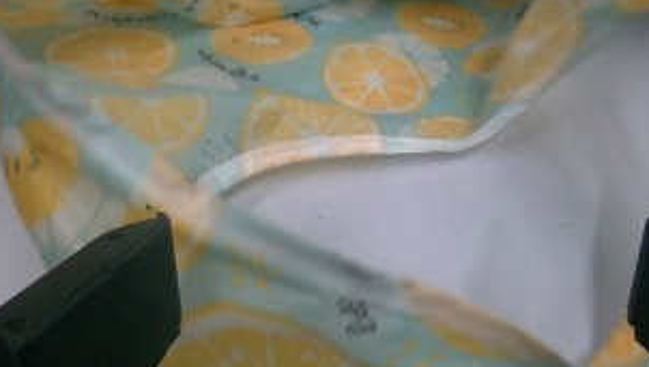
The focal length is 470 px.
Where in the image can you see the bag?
(336, 297)

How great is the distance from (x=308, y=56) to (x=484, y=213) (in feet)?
0.362

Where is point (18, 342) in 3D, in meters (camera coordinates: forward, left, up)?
(0.053, 0.034, -0.018)

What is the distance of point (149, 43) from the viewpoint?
0.220 metres

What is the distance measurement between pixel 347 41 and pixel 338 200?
9.8 centimetres

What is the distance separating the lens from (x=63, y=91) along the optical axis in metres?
0.185

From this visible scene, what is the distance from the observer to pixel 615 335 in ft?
0.440

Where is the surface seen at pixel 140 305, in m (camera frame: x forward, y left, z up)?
(0.075, 0.029, -0.019)

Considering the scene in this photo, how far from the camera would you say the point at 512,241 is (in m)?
0.162

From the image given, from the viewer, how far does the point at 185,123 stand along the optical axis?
7.41 inches

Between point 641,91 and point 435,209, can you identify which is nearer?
point 435,209

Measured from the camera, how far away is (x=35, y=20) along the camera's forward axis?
215mm

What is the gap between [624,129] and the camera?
20.1cm

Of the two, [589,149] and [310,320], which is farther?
[589,149]

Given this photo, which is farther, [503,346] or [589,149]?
[589,149]

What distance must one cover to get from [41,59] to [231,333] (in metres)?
0.151

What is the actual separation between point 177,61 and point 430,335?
0.523 feet

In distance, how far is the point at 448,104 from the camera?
0.676ft
